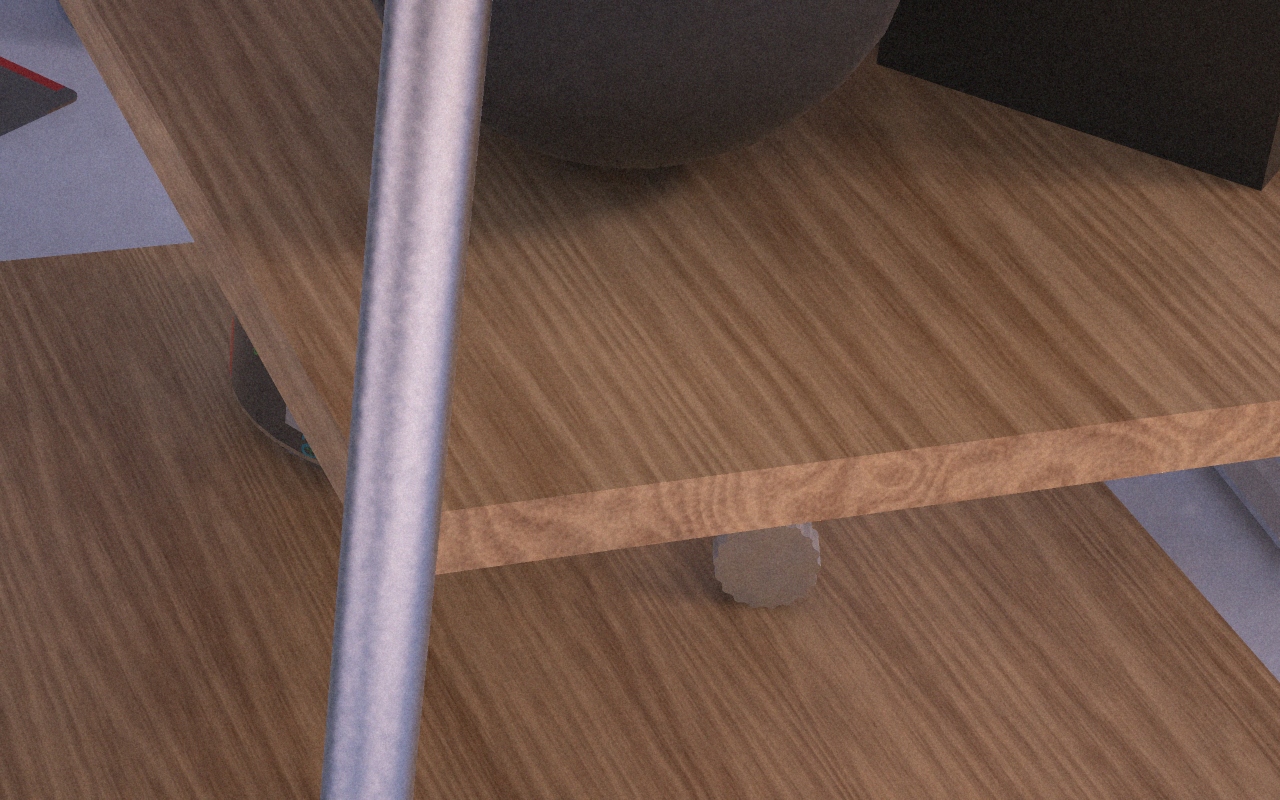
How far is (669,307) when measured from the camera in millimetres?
371

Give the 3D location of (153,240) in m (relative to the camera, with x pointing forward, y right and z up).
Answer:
(0.718, -0.102, 0.033)

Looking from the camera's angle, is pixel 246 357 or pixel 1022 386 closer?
pixel 1022 386

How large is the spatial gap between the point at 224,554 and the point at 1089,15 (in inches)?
9.84

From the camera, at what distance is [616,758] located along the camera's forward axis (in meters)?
0.575

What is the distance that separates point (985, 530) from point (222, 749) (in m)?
0.160

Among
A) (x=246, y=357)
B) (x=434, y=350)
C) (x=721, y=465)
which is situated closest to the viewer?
(x=434, y=350)

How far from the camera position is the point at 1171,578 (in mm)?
640

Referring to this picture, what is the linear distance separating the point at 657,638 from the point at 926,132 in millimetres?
208

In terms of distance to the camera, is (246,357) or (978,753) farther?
(246,357)

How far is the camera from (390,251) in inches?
12.23

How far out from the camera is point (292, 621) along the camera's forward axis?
598mm

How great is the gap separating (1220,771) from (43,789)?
0.657 feet

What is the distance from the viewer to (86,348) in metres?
0.665

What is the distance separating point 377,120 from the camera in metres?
0.307

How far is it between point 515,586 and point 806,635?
0.053 metres

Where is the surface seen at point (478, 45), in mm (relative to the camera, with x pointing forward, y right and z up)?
(301, -14, 31)

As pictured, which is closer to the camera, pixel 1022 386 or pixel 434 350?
pixel 434 350

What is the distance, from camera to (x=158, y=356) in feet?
2.184

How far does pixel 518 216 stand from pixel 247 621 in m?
0.226

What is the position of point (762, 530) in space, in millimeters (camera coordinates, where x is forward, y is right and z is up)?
(608, 22, -23)

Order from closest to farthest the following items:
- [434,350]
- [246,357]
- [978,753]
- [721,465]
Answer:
1. [434,350]
2. [721,465]
3. [978,753]
4. [246,357]

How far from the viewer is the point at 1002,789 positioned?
58.0cm
